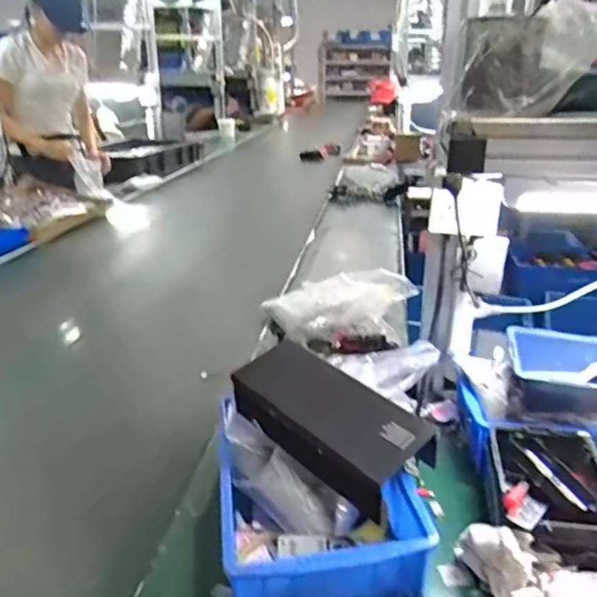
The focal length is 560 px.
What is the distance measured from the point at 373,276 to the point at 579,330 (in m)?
1.454

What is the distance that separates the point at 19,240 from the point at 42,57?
2.948ft

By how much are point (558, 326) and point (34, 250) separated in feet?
6.311

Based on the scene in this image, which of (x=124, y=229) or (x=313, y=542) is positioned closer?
(x=313, y=542)

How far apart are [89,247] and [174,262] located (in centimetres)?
47.4

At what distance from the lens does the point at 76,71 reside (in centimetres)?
223.1

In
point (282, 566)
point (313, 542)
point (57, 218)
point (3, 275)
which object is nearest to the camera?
point (282, 566)

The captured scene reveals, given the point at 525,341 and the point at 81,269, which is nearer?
the point at 525,341

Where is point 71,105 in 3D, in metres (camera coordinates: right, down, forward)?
(-0.935, -0.796, 2.310)

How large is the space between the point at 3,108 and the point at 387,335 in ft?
6.221

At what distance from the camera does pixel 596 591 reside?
1.789 ft

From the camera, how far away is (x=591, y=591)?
21.40 inches

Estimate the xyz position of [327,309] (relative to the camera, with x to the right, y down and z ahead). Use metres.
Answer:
(0.058, 0.021, 1.101)

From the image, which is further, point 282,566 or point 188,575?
point 188,575

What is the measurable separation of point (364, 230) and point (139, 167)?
50.29 inches

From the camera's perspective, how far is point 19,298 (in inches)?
66.22

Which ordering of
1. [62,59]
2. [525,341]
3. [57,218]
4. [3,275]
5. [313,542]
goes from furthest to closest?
1. [62,59]
2. [57,218]
3. [3,275]
4. [525,341]
5. [313,542]

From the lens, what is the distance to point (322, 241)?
71.58 inches

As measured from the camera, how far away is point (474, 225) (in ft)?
2.386

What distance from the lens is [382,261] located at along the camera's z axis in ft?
6.112

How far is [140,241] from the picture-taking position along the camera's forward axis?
239.3 centimetres

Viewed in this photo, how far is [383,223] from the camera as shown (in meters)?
1.990

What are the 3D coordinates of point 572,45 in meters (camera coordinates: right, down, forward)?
(0.280, -0.259, 0.553)
